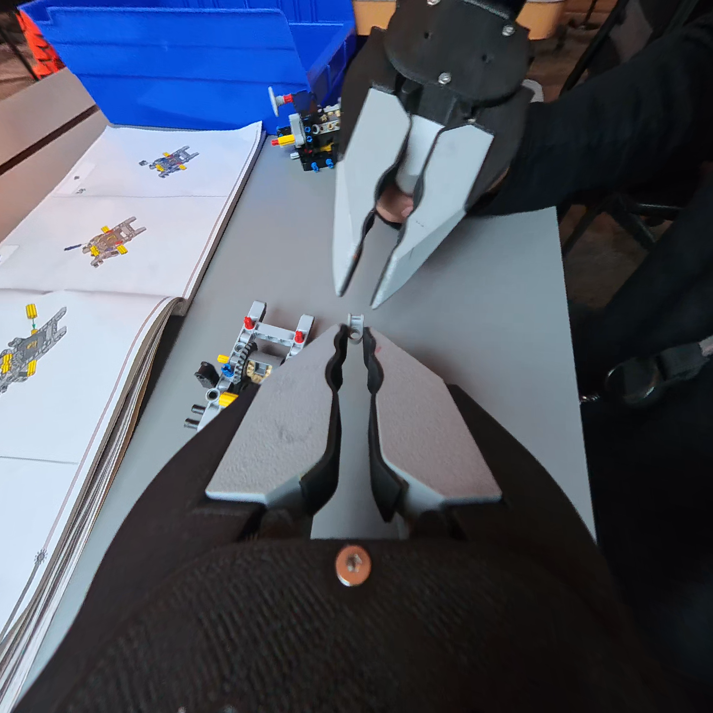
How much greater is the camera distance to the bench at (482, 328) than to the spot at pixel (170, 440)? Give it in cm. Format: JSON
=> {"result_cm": 3.2}
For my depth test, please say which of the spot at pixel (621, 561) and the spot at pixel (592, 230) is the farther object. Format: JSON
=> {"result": "spot at pixel (592, 230)"}
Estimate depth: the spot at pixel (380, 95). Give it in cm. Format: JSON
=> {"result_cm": 14.7}
